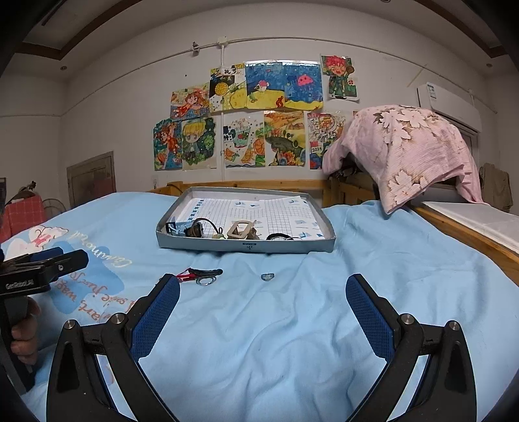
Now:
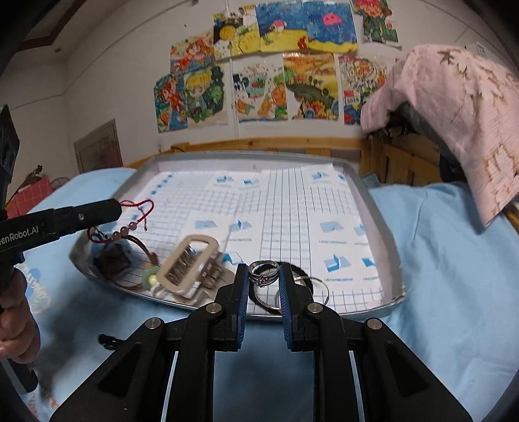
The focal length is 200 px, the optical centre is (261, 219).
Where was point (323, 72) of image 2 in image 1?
[294, 127]
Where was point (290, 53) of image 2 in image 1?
[269, 110]
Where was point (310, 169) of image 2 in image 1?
[287, 198]
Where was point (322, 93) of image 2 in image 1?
[293, 144]
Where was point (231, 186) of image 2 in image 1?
[244, 207]
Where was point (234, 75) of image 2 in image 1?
[224, 127]
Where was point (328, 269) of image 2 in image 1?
[300, 237]
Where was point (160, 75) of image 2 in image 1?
[160, 118]
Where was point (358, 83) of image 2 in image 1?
[322, 135]
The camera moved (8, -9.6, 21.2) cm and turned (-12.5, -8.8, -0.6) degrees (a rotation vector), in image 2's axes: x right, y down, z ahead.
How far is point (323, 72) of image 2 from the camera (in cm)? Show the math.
In image 1: (294, 127)
Lens distortion: too large to triangulate
Depth ≈ 72.9 cm
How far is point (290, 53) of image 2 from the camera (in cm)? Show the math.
In image 1: (269, 110)
Lens distortion: too large to triangulate
Depth ≈ 71.3 cm
